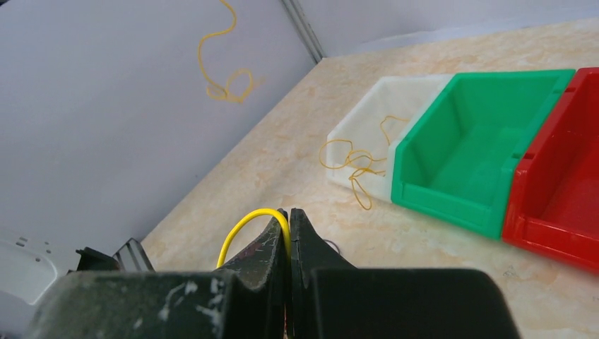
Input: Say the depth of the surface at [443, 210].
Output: 0.312m
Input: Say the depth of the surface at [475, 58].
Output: 0.524m
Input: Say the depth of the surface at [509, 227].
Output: 0.261m
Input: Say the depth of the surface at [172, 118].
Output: 0.738m
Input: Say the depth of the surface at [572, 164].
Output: 0.304m
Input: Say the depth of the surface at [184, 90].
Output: 0.743m
